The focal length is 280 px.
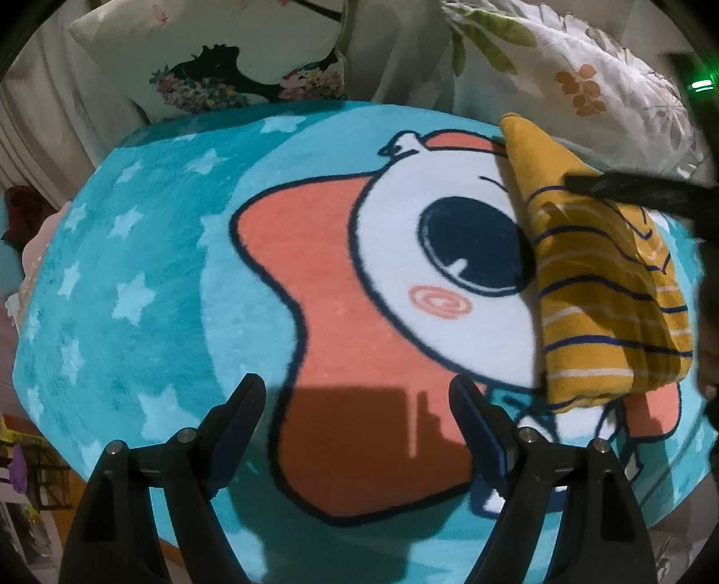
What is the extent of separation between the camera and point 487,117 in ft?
0.97

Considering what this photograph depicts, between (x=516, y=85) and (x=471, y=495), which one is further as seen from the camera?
(x=516, y=85)

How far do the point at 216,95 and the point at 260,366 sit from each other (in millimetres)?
339

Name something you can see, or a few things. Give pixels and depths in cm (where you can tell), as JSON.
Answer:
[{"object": "teal cartoon blanket", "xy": [156, 269], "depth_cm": 20.0}, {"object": "folded mustard-yellow garment", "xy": [602, 306]}]

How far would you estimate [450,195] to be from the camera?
0.23 metres

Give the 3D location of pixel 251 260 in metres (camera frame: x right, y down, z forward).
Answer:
(-0.083, -0.025, 0.202)

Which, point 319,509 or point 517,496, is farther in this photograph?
point 319,509

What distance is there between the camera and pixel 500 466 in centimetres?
6.1

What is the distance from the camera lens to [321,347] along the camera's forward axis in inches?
6.86

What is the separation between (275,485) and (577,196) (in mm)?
303

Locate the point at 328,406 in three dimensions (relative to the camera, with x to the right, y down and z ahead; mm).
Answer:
(-18, 69, 158)

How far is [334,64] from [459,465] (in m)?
0.42

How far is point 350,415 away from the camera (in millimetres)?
156

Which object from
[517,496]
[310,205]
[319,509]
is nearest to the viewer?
[517,496]

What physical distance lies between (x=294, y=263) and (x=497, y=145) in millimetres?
274

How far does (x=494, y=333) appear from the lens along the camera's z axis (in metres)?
0.18

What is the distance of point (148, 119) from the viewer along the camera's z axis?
294mm

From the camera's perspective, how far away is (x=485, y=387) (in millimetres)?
163
